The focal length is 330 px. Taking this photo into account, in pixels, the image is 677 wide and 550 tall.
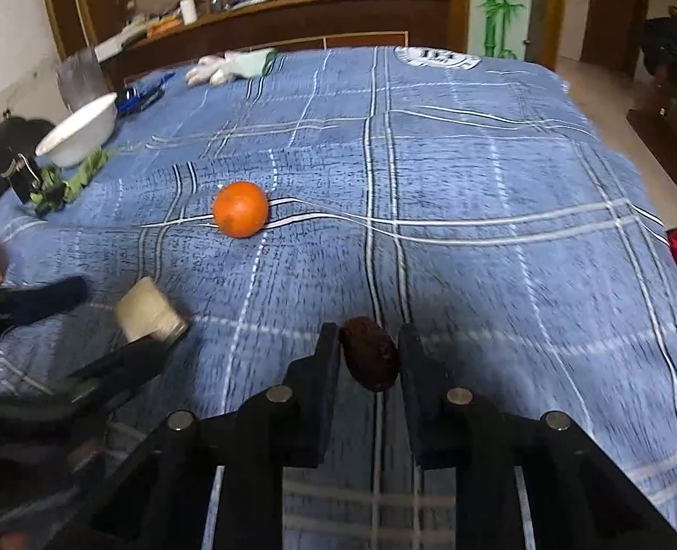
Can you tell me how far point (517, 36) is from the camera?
25.30 inches

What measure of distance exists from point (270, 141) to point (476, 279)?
0.210 m

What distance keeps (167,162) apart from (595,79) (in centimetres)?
402.0

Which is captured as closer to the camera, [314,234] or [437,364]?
[437,364]

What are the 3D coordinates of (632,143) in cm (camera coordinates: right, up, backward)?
(211.7, 92.1, -149.1)

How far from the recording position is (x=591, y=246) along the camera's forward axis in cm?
14.5

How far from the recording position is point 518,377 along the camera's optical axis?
11.8cm

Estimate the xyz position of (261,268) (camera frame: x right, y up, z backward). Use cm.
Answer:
(-4.3, 0.4, -18.1)

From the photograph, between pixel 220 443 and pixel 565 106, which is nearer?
pixel 220 443

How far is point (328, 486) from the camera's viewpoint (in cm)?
11.0

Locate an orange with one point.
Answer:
(241, 209)

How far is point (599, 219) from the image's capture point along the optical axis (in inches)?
5.86

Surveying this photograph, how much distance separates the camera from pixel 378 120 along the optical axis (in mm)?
264

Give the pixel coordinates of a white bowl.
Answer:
(81,130)

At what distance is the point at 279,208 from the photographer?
8.05 inches

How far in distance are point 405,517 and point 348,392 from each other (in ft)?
0.196

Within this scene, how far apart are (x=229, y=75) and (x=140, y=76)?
0.709 m

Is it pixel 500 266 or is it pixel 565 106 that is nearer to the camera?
pixel 500 266

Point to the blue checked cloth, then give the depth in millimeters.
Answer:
[476, 157], 195 millimeters

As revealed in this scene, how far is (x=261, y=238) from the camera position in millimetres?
195
